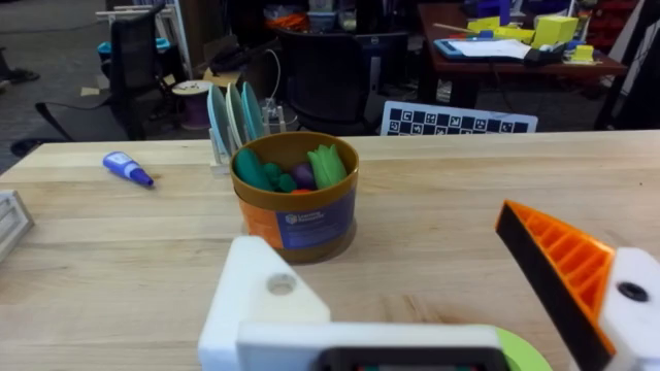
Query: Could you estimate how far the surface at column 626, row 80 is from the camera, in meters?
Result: 2.425
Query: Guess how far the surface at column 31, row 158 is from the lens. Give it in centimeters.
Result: 62.6
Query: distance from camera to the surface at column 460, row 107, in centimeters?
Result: 160.9
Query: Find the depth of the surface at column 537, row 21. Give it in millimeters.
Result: 1522
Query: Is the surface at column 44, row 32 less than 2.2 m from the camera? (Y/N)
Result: N.
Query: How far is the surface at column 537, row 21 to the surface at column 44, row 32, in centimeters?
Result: 573.0
